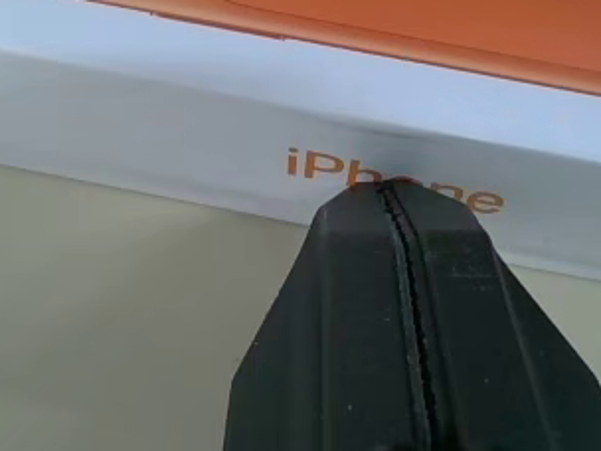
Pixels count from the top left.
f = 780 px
(1) Estimate the distance from the camera to the spot at (x=323, y=238). [cm]
Solution: 7.6
(2) how far apart the spot at (x=524, y=14) and the spot at (x=289, y=119)
[cm]
Solution: 3.2
(3) How far away from the viewer does the spot at (x=524, y=14) sit, in cm?
Solution: 9.4
(4) Tell me the distance between the camera and the spot at (x=289, y=119). [cm]
Solution: 9.1
(5) The spot at (x=384, y=24) — depth, in cm?
Solution: 9.2
(6) How far is the spot at (x=364, y=208) from where the picture was taken, in cm?
Solution: 8.1
(7) Kindly provide the distance between the spot at (x=493, y=220) and the spot at (x=34, y=62). [cm]
Solution: 6.2
(8) What distance is there between the spot at (x=364, y=208) and the spot at (x=384, y=24), in cm?
Solution: 2.5
